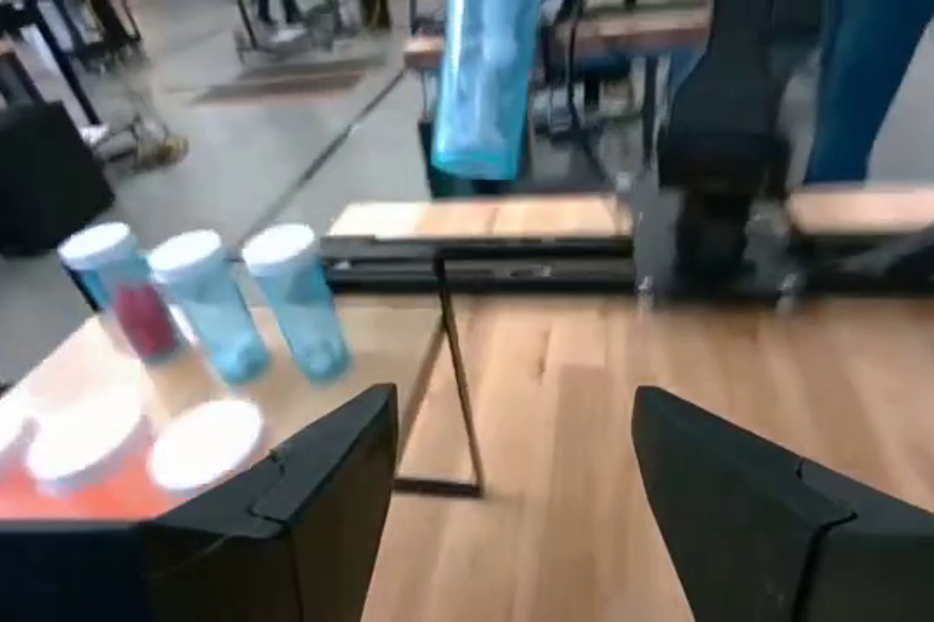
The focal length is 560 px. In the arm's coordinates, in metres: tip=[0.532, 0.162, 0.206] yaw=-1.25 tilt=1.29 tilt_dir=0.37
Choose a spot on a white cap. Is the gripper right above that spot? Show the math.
White cap: at (208, 446)
Spot straight below the gripper: below the image
Gap right in the image ≈ -0.076 m
Gap up in the image ≈ 0.009 m
Image right, in the arm's axes = (cos(yaw), sin(yaw)) = (cos(-1.25), sin(-1.25)) = (0.315, -0.949)
Image up, in the arm's axes = (-sin(yaw), cos(yaw)) = (0.949, 0.315)
Move = gap right * image right + gap up * image up = -0.076 * (0.315, -0.949) + 0.009 * (0.949, 0.315) = (-0.015, 0.075) m
New position = tip + move = (0.532, 0.162) + (-0.015, 0.075) = (0.517, 0.237) m
Length of the move = sqrt((-0.015)^2 + 0.075^2) = 0.076 m
Lined up (within 0.02 m)? 0.076 >= 0.02, so no
